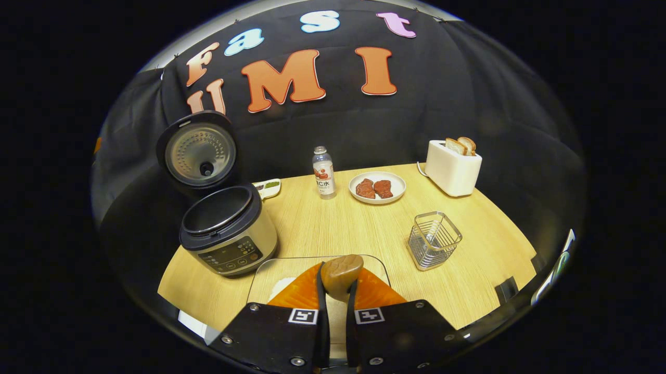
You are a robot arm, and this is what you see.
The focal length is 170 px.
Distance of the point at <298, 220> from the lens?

48.7 centimetres

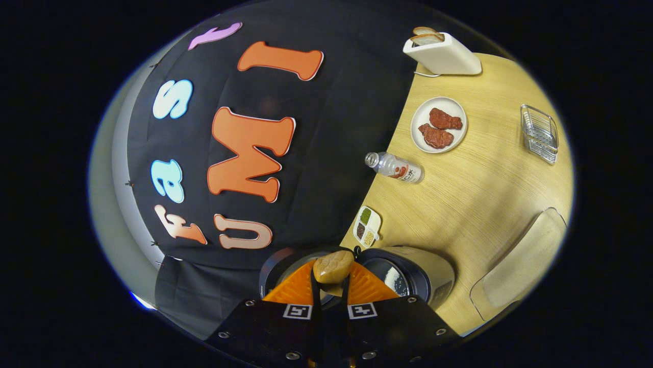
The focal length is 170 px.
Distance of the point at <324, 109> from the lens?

51.0 centimetres

